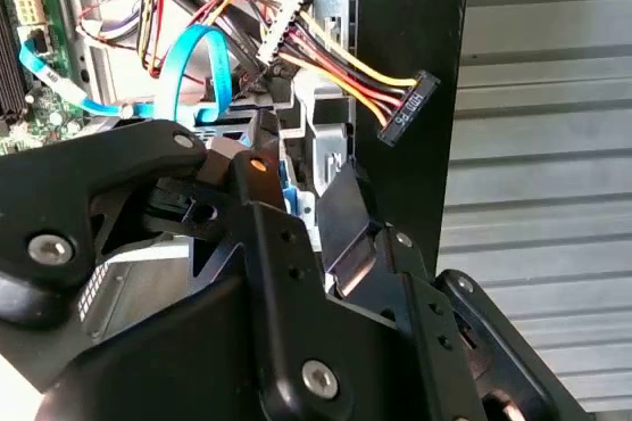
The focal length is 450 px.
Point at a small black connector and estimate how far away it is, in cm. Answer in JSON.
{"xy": [416, 98], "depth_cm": 13.7}
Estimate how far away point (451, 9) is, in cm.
14.1
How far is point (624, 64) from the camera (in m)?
0.33
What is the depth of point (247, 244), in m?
0.09
